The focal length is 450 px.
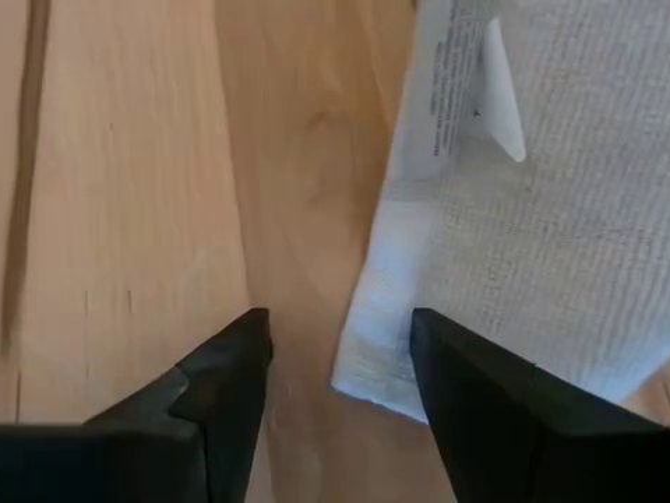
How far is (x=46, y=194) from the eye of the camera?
10.0 cm

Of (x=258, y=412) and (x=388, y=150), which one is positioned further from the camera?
(x=388, y=150)

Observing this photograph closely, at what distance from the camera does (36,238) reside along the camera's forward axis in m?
0.10

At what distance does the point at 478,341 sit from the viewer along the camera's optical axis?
0.09m

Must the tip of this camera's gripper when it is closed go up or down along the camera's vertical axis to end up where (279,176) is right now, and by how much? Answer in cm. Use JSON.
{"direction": "up", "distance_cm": 3.7}

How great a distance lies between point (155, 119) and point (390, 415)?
0.09 m

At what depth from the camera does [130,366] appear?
0.314ft

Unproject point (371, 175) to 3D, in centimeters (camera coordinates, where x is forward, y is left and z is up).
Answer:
(11.7, -0.9, 1.9)

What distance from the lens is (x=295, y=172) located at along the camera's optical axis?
11.3cm

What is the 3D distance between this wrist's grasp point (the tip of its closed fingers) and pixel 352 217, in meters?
0.03

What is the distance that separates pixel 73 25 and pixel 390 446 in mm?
129

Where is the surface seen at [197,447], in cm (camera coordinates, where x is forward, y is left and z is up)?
(5.1, 1.6, -2.3)

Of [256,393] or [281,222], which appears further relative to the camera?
[281,222]

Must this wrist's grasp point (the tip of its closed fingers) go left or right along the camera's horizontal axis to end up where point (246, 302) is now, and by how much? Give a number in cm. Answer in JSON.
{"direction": "left", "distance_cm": 2.3}

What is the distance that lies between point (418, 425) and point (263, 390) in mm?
39

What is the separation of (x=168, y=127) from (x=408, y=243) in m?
0.07

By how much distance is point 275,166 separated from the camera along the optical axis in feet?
0.37

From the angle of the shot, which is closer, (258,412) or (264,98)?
(258,412)

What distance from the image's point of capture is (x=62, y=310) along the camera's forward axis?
0.10m

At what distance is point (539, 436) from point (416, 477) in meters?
0.05

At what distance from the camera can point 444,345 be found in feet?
0.29

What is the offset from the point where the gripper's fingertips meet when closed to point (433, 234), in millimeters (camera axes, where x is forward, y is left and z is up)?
(3, -21, 23)

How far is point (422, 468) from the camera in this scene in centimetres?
10.4

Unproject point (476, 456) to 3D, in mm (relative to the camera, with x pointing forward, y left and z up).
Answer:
(79, -24, -35)
